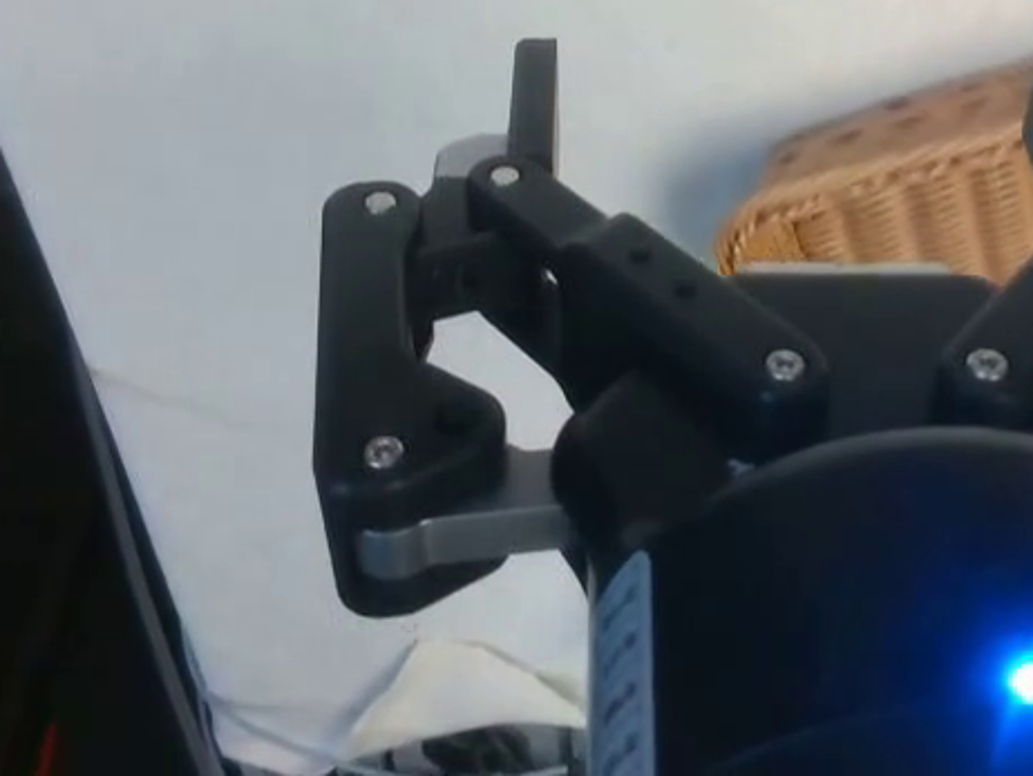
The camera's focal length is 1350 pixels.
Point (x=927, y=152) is 0.06 m above the table.
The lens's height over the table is 0.47 m.
